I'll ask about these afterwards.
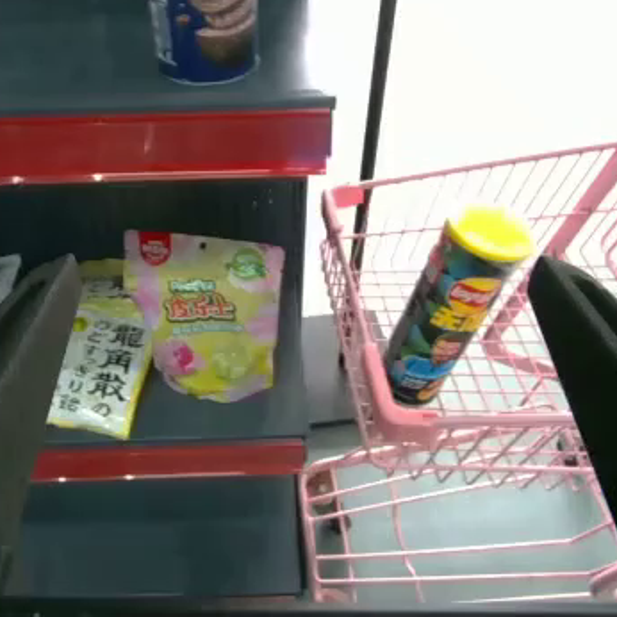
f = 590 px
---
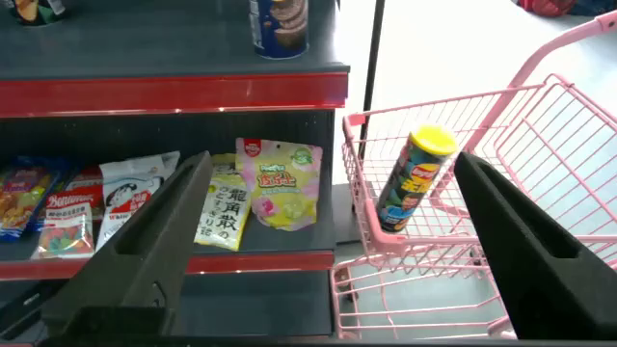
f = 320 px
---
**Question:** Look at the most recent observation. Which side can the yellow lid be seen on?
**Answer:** Right

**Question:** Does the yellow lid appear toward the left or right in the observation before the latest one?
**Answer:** Right

